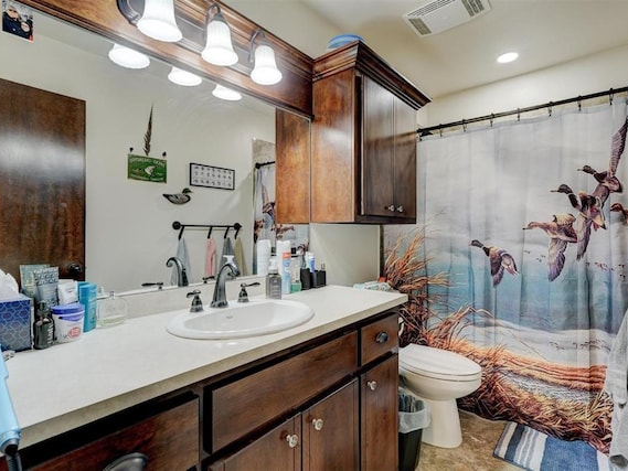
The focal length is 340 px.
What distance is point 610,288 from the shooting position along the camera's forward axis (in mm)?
1838

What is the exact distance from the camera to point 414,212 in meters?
2.14

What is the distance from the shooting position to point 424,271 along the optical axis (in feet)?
8.03

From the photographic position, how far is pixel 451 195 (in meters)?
2.35

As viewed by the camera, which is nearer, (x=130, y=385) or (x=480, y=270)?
(x=130, y=385)

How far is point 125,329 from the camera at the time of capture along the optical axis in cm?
109

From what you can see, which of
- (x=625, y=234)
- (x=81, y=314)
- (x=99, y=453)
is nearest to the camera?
(x=99, y=453)

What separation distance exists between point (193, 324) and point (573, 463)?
2.11 m

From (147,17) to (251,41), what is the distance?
48 centimetres

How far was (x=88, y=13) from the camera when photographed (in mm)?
1065

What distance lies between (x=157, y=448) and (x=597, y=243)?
230 centimetres

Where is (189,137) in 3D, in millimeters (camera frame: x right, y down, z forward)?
(-508, -402, 1402)

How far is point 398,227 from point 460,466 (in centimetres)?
151

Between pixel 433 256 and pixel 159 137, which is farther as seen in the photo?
pixel 433 256

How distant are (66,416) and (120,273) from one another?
2.24 feet

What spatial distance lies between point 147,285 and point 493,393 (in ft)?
7.30

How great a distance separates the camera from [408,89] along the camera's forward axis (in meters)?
1.99

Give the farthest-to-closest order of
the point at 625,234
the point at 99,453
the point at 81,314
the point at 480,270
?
1. the point at 480,270
2. the point at 625,234
3. the point at 81,314
4. the point at 99,453

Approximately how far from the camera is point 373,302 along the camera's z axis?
1457 mm

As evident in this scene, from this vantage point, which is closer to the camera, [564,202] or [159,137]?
[159,137]

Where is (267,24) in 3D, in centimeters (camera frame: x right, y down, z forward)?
(-22, -103, 166)

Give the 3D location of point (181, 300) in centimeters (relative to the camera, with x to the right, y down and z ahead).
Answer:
(-52, 26, 136)

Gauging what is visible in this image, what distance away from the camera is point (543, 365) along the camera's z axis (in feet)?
6.68
